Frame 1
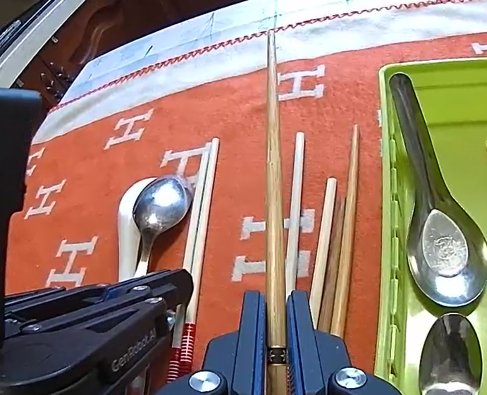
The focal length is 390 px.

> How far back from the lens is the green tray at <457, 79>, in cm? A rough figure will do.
about 20 centimeters
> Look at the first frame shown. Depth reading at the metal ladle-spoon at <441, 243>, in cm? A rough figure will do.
about 17 centimeters
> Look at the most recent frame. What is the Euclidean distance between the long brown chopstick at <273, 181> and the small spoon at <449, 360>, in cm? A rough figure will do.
about 11 centimeters
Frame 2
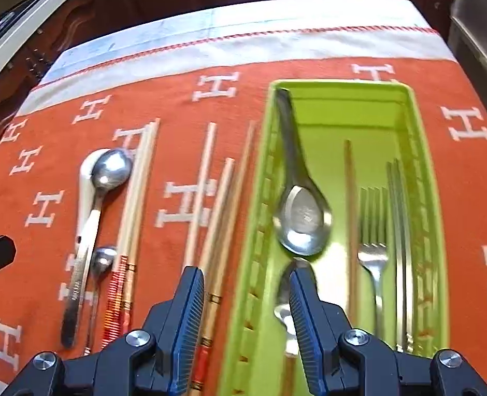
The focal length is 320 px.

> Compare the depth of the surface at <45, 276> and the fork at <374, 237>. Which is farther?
the surface at <45, 276>
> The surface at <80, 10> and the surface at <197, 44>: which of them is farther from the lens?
the surface at <80, 10>
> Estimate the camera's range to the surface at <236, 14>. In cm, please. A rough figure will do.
about 44 centimeters
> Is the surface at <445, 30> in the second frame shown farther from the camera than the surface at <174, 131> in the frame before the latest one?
yes
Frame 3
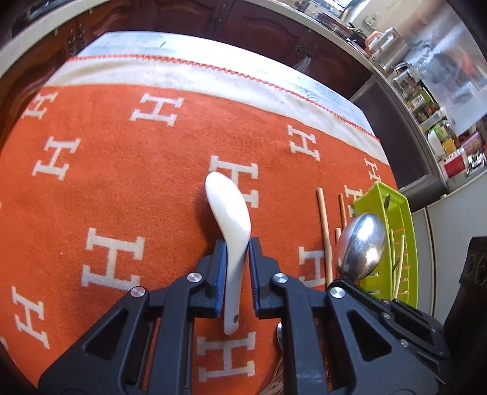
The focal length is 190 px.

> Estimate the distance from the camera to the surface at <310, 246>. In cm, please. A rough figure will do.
about 16 centimeters
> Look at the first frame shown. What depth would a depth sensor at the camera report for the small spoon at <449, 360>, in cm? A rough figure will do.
about 13 centimeters
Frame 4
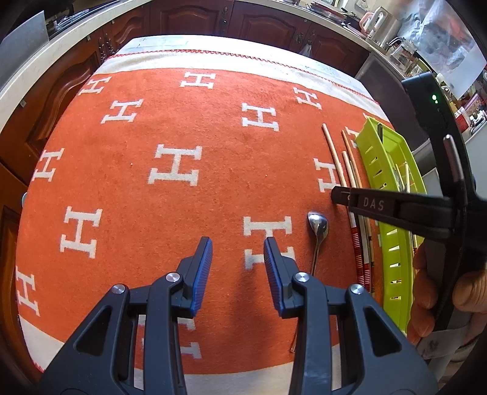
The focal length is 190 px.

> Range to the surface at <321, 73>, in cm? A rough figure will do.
about 34 centimeters
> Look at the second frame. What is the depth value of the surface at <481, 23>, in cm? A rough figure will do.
about 57 centimeters
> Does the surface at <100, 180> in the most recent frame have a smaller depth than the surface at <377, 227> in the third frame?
no
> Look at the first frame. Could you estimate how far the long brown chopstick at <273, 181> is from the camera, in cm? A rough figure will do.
about 15 centimeters
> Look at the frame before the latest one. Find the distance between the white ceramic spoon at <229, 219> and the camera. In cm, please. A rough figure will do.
about 12 centimeters
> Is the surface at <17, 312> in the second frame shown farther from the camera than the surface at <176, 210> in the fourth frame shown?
yes
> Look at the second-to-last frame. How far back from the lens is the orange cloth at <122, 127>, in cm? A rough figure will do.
about 14 centimeters
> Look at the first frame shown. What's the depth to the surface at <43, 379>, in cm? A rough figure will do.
about 8 centimeters
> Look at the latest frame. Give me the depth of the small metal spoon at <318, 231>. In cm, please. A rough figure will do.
about 16 centimeters
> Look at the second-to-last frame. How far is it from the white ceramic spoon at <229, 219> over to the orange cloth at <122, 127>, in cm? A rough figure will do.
about 13 centimeters
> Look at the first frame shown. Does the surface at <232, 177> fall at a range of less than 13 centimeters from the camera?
no
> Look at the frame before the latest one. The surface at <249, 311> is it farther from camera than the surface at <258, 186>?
no
